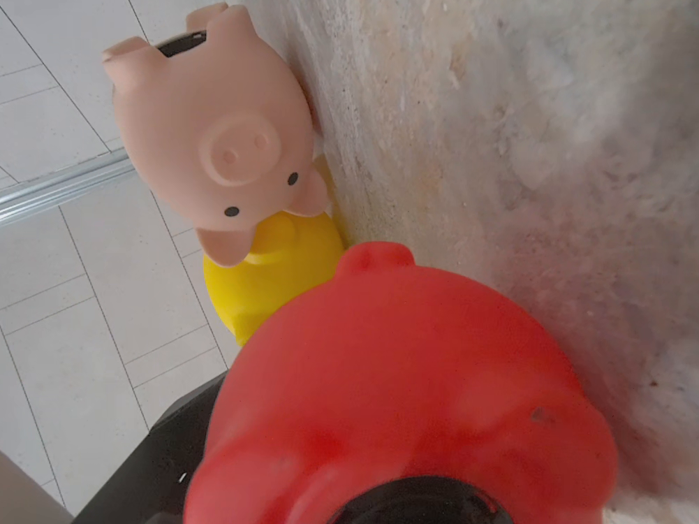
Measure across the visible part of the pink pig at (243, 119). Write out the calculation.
True span ≈ 9.2 cm
Edge pixels: (139, 172), (301, 91)
Apparent span = √((301 − 139)² + (172 − 91)²) = 181 px
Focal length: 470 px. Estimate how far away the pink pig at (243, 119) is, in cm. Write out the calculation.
Depth = focal length × true span / apparent span = 470 × 9.2 / 181 = 23.9 cm
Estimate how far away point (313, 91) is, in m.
0.263
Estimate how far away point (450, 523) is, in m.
0.088
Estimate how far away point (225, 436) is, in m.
0.092
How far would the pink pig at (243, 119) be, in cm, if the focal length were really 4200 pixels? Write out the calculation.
Depth = focal length × true span / apparent span = 4200 × 9.2 / 181 = 213.5 cm
